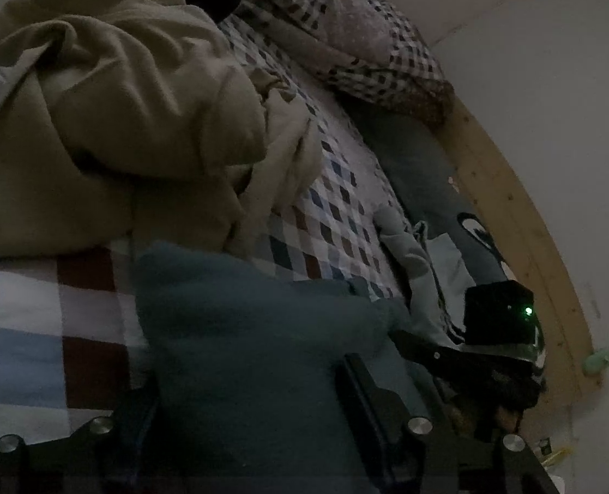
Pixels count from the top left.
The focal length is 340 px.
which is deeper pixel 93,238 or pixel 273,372 Pixel 93,238
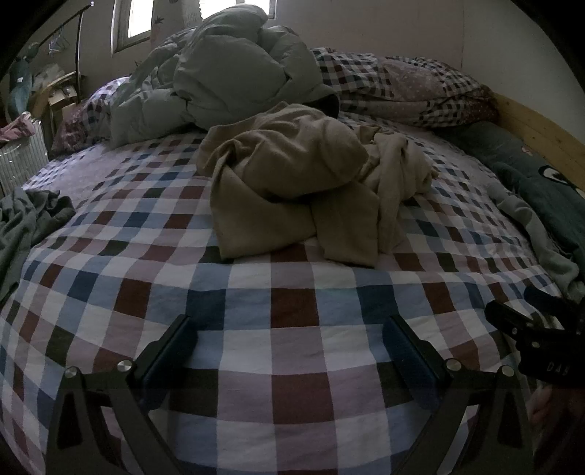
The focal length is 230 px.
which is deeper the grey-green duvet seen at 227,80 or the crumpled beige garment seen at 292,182 The grey-green duvet
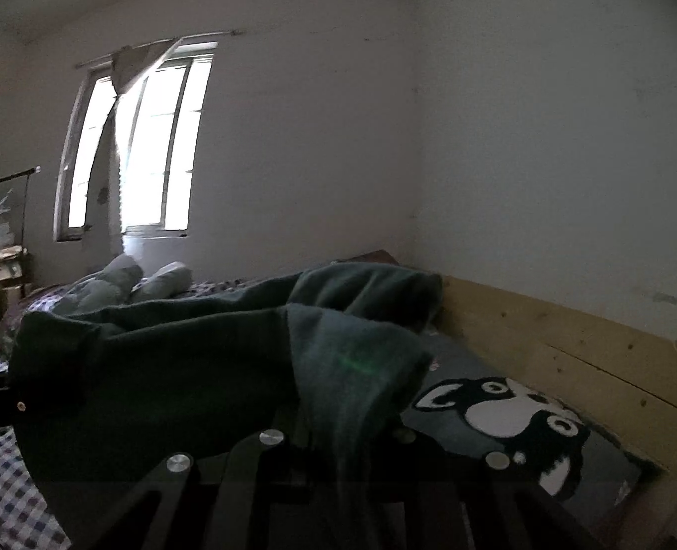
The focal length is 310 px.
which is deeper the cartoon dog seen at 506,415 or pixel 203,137 Pixel 203,137
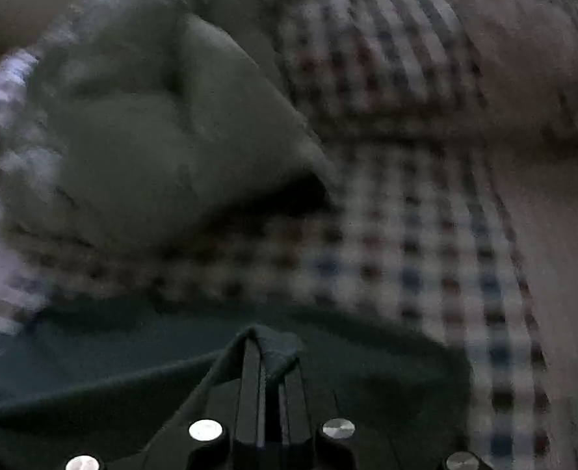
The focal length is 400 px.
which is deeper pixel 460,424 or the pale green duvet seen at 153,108 The pale green duvet seen at 153,108
